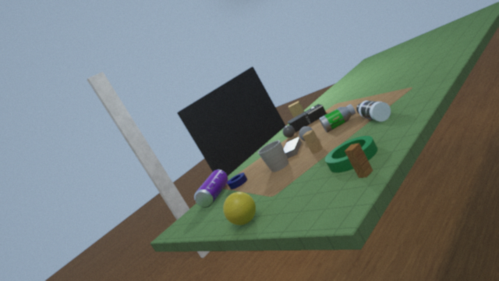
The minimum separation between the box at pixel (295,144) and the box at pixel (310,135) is 2.6in.
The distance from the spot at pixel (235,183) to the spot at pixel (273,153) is 5.8in.
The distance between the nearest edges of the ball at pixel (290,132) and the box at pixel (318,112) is 0.4in.
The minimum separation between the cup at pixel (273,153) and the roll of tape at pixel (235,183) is 3.1in.
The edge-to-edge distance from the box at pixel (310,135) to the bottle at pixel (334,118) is 3.7in.
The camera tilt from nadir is 79 deg.
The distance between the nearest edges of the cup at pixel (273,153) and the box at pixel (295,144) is 0.6in.
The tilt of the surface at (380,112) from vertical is 0 deg.
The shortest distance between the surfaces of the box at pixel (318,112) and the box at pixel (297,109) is 3.3in.
